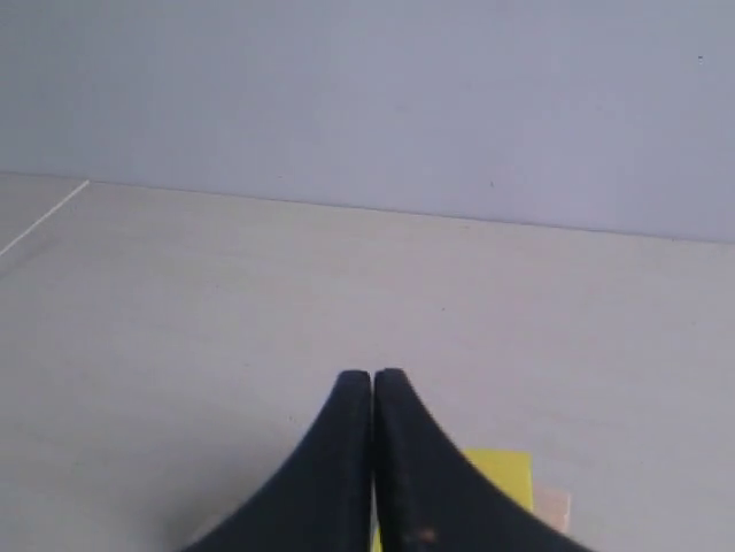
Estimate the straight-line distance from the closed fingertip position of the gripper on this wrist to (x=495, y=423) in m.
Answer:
0.312

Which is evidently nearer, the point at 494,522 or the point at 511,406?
the point at 494,522

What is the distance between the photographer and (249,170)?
675mm

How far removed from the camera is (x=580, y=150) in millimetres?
483

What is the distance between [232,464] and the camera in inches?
16.94

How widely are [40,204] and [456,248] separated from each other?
618 mm

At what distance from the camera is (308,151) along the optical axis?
0.615 metres

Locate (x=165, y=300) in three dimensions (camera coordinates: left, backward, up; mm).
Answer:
(208, -593, -48)

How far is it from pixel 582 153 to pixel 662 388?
0.655 ft

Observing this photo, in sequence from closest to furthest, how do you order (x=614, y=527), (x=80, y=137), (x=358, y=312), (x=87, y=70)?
1. (x=614, y=527)
2. (x=358, y=312)
3. (x=87, y=70)
4. (x=80, y=137)

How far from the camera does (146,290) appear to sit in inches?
24.16

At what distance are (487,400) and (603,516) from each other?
106mm

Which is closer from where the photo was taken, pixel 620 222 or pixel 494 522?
pixel 494 522

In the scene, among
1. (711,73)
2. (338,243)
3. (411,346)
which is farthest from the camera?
(338,243)

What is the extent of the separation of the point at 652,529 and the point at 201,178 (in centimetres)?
60.1

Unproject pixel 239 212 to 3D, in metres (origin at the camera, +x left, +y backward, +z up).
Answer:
(0.154, -0.690, 0.051)

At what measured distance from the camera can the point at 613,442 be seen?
0.378 metres

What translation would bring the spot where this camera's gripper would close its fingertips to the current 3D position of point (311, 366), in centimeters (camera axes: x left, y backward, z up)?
(4.8, -36.4, -6.2)

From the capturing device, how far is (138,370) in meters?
0.526

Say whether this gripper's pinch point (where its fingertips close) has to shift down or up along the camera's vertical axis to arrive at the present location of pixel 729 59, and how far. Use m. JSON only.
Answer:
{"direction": "up", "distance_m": 0.166}

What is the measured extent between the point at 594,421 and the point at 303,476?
36.4 cm

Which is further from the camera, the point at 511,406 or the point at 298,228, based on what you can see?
the point at 298,228

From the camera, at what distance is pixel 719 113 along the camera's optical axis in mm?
415

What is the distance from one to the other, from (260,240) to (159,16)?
0.808 feet

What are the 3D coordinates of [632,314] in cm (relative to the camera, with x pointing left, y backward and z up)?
(-21.1, -45.1, -4.8)

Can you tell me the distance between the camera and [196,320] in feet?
1.837

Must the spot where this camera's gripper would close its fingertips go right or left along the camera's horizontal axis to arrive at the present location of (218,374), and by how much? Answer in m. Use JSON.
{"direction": "left", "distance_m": 0.131}
